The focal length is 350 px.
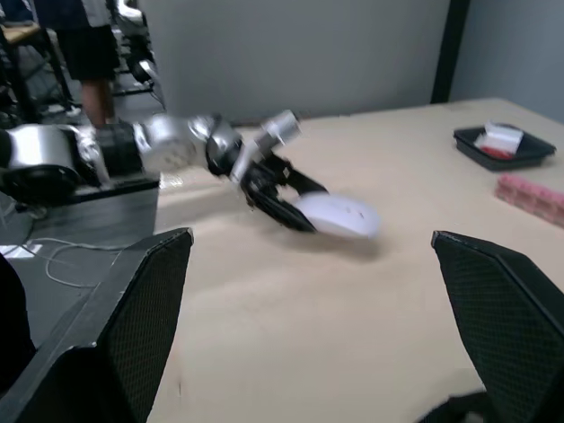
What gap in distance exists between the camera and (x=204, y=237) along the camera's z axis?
1.375 ft

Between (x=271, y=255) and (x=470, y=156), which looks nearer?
(x=271, y=255)

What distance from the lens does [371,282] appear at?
357 mm

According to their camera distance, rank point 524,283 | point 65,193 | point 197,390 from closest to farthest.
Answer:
point 524,283, point 197,390, point 65,193

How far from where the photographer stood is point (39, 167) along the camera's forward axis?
33.9 cm

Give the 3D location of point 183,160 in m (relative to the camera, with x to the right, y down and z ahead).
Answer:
(-0.120, -0.062, 0.429)

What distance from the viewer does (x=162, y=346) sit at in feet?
0.255

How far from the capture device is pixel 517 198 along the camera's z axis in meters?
0.456

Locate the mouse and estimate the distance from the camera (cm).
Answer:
(340, 215), 39.3 cm

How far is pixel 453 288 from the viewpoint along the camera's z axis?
0.306 feet

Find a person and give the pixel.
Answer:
[85, 39]

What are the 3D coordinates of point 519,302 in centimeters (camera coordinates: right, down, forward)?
(4.5, 1.7, 6.6)

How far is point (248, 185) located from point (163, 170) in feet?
0.369

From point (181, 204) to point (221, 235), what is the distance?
0.091 meters

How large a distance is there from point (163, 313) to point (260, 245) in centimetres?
33.3

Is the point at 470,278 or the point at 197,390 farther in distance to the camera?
the point at 197,390

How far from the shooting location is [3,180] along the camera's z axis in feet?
1.115

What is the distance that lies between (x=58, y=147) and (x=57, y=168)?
27 millimetres

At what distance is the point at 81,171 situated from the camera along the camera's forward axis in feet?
1.245
